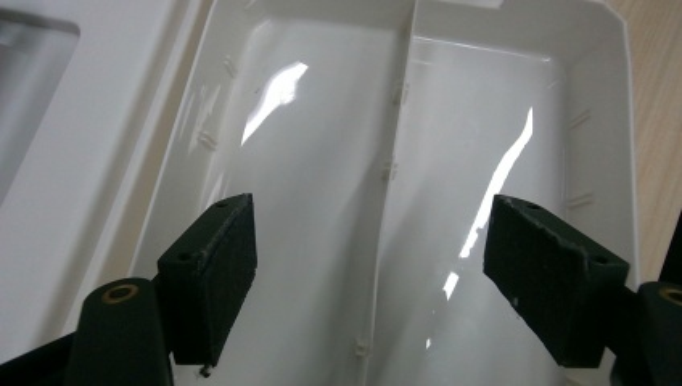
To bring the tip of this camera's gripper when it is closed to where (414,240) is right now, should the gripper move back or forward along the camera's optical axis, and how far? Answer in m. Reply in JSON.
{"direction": "forward", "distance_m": 0.040}

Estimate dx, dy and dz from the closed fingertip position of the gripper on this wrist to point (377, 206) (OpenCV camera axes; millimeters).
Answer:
(7, -1, 43)

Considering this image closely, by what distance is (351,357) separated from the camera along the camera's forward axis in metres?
0.142

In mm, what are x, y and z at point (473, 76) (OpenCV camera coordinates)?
(66, -58, 172)

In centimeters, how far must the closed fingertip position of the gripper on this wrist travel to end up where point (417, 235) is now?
4.8

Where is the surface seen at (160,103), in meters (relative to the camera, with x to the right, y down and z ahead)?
(-0.079, -0.039, 0.152)

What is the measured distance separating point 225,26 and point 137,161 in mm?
73

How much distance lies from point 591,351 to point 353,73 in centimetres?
14.4

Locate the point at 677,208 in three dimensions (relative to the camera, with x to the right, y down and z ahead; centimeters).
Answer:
(15.2, 0.7, 15.6)

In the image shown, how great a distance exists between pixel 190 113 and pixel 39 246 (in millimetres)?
73

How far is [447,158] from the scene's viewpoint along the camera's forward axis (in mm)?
162

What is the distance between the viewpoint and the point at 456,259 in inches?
5.95

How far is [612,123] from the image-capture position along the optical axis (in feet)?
0.459

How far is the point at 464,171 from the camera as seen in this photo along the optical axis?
0.161 m

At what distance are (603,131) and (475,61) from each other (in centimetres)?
6.5

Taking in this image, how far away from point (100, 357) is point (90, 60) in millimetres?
141

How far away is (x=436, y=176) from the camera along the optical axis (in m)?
0.160

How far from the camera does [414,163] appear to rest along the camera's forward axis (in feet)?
0.530

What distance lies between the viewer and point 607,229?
0.134 m

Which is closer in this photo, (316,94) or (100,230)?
(100,230)

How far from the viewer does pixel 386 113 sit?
167mm

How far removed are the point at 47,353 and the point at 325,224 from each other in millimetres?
105

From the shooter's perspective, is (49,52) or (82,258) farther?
(49,52)

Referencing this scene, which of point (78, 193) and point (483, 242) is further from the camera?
point (483, 242)

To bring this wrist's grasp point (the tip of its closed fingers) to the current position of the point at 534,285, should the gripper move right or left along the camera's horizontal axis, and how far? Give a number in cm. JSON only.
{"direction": "right", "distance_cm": 3.6}
